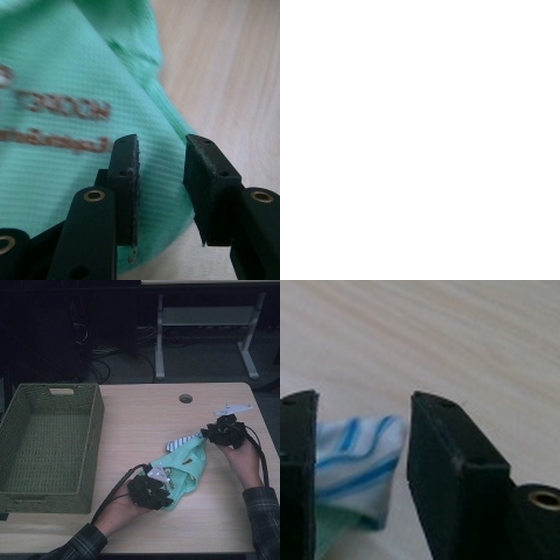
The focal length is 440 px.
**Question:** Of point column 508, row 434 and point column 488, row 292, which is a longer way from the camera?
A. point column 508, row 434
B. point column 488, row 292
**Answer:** B. point column 488, row 292

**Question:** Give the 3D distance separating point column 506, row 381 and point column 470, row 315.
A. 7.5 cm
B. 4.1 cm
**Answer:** B. 4.1 cm

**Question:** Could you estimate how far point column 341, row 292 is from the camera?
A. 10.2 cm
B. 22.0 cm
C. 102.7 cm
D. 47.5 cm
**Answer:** B. 22.0 cm

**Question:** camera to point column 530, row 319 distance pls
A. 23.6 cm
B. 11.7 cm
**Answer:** A. 23.6 cm

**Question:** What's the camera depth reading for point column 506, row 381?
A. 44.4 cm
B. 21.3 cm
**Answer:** B. 21.3 cm

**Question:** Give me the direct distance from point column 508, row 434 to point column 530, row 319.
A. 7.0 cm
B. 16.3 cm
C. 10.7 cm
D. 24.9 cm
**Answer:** A. 7.0 cm

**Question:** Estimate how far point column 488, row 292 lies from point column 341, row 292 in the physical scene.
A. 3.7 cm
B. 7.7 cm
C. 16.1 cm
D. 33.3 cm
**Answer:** B. 7.7 cm

